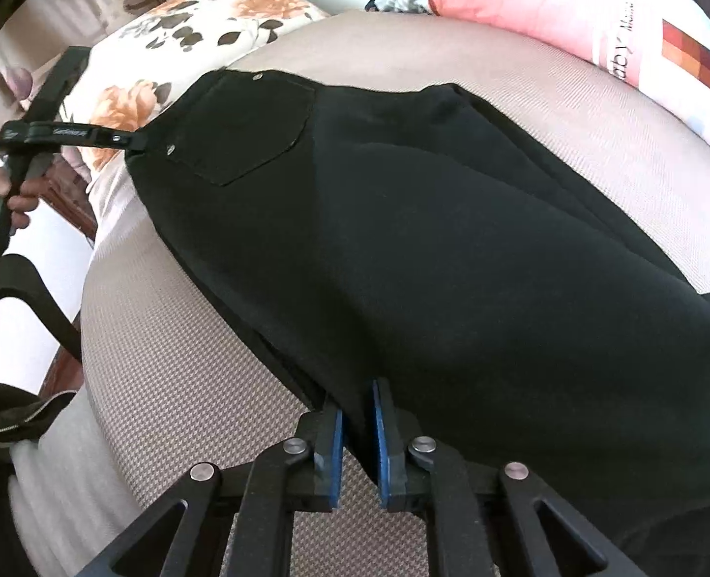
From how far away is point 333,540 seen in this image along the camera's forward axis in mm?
95

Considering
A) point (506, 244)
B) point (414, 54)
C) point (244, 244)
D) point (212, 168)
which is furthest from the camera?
point (414, 54)

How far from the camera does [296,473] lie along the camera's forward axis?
6.7cm

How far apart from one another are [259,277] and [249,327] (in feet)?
0.10

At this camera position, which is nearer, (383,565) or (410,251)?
(383,565)

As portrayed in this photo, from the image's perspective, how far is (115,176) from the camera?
0.33m

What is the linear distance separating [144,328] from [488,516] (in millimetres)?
218

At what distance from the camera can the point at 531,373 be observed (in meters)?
0.11

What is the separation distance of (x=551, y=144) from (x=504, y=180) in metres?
0.07

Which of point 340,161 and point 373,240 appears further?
point 340,161

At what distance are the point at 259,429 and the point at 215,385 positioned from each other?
36 mm

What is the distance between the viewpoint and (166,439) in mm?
132

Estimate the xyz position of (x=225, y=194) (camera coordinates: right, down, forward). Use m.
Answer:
(-0.097, -0.072, 0.208)

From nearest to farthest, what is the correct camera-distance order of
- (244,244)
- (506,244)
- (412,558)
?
(412,558) → (506,244) → (244,244)

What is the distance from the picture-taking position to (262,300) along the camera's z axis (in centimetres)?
15.3

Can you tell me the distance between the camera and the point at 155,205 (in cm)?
22.4

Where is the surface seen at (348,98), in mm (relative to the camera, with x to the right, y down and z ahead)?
(-5, -164, 225)

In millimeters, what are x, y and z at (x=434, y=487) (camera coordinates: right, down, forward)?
(18, 45, 57)

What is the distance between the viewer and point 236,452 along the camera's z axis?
0.12 metres

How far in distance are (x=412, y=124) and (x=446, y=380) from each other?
0.564 feet

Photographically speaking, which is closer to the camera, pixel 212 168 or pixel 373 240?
pixel 373 240

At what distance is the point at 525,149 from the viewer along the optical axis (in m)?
0.16

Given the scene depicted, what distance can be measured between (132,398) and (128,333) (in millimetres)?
51
